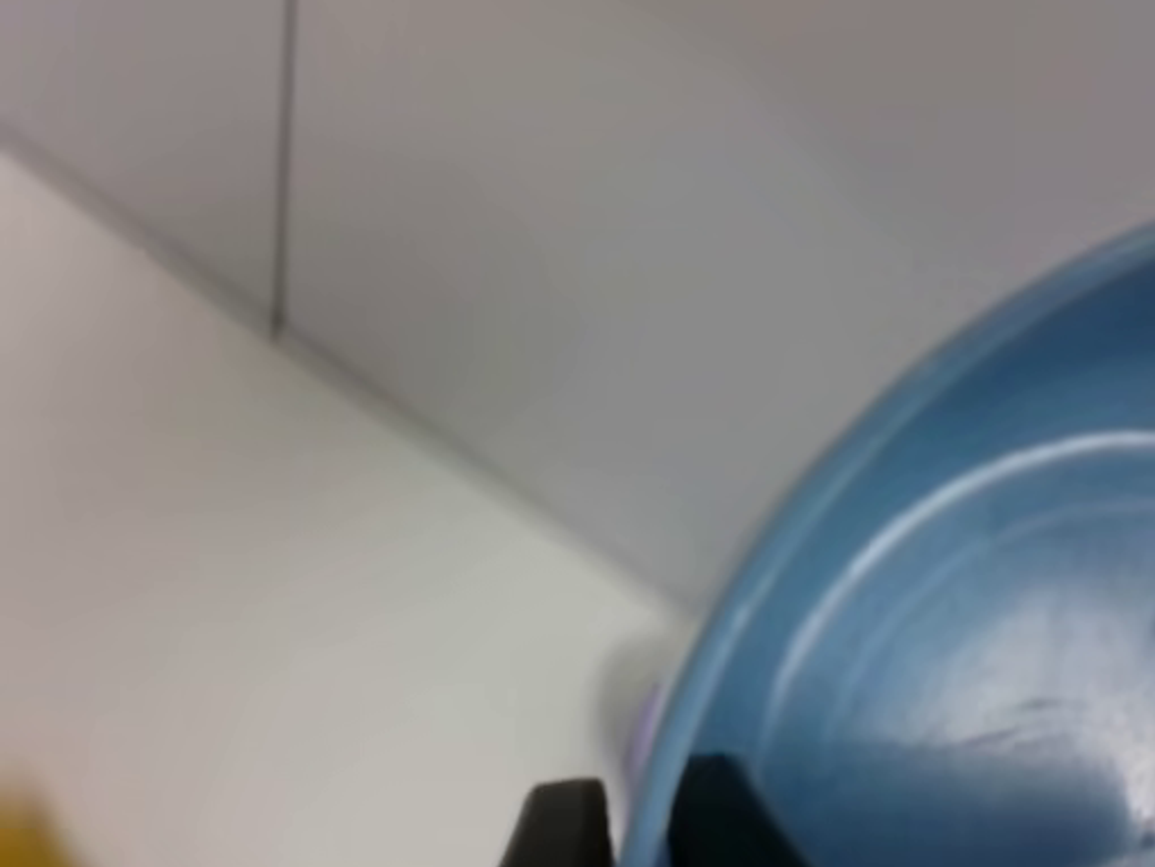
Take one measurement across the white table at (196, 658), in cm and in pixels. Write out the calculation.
Physical size ≈ 22.0 cm
Opposite edges: (72, 843), (364, 412)
Size in pixels = √((364 - 72)² + (843 - 412)²) = 521 px
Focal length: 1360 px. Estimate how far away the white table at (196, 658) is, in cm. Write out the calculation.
Depth = focal length · physical size / size in pixels = 1360 · 22.0 / 521 = 57.4 cm
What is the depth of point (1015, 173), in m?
0.36
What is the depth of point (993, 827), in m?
0.15
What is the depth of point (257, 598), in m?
0.58
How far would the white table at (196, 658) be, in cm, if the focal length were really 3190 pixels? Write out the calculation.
Depth = focal length · physical size / size in pixels = 3190 · 22.0 / 521 = 134.7 cm
